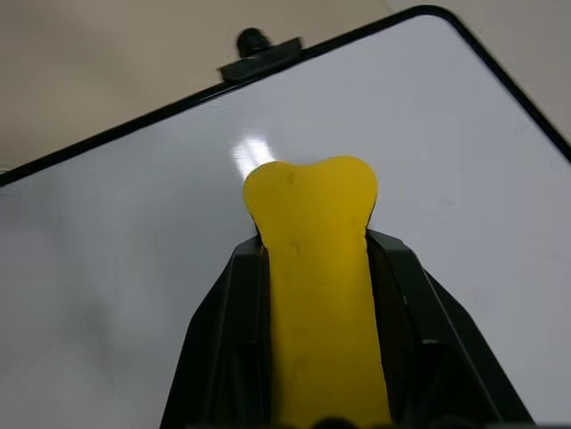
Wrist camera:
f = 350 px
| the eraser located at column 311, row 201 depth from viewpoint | 0.091 m |
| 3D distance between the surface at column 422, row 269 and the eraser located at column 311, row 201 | 0.031 m |
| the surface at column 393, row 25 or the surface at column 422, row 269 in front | the surface at column 422, row 269 |
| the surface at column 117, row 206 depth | 0.110 m |
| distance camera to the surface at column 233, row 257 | 0.083 m |
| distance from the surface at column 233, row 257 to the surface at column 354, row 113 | 0.067 m |
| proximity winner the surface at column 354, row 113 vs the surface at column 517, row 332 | the surface at column 517, row 332 |
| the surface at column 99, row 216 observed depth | 0.109 m |
